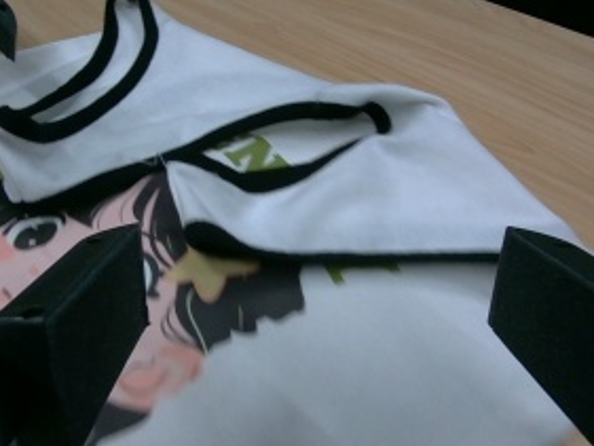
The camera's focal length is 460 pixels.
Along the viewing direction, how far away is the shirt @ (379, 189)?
~20.8 cm
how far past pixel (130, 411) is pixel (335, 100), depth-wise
~10.2 cm
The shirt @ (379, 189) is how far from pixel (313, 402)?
~10.1 cm
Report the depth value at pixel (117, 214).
~19.2 cm
